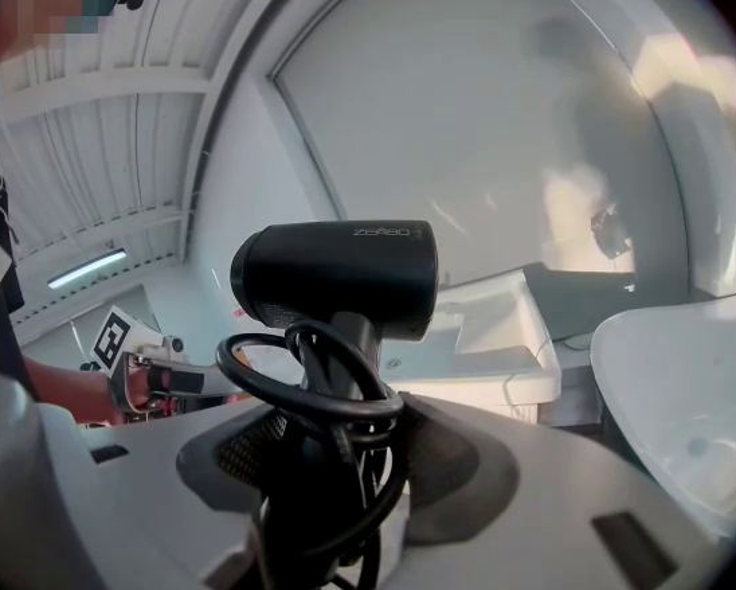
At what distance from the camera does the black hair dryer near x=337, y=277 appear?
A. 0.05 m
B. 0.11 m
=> B.
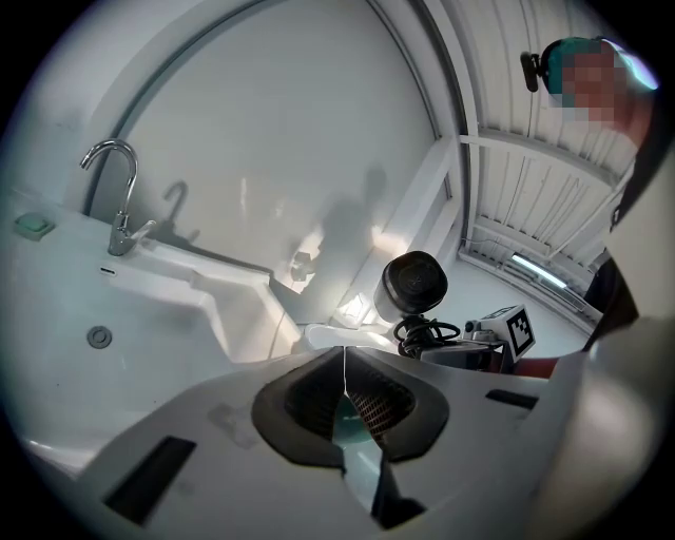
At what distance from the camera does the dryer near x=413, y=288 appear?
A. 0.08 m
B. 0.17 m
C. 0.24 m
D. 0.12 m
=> B.
